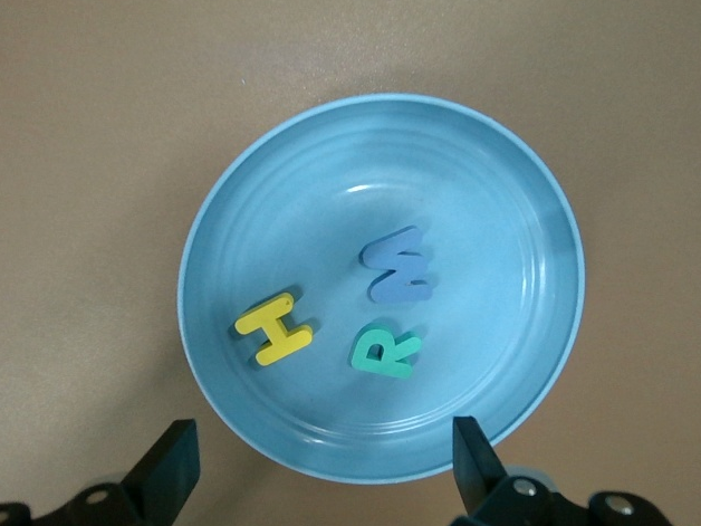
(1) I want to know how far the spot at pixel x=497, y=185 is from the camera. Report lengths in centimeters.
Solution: 21.1
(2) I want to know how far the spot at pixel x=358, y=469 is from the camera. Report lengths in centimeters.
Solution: 23.2
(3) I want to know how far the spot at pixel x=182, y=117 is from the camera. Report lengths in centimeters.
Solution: 20.2
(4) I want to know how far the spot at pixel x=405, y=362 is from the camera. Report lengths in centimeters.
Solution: 23.2
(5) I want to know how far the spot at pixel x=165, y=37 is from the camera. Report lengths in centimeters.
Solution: 19.4
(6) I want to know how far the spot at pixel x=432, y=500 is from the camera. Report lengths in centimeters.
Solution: 26.7
